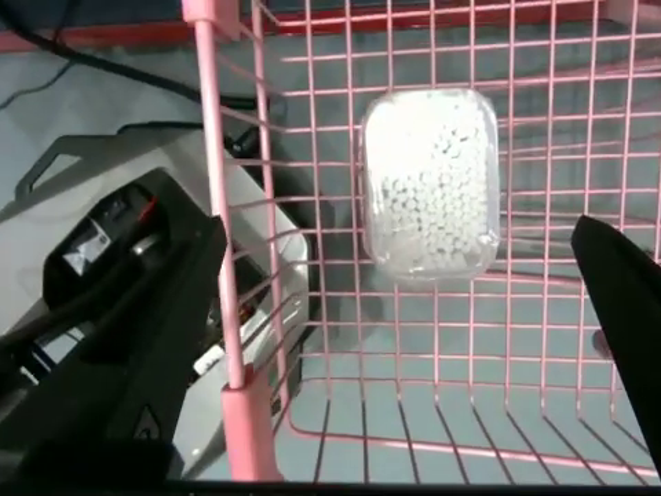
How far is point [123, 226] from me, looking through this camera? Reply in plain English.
That's 800 mm.
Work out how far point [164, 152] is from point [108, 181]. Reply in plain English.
approx 105 mm
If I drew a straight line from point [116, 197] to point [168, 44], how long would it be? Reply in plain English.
About 346 mm apart.
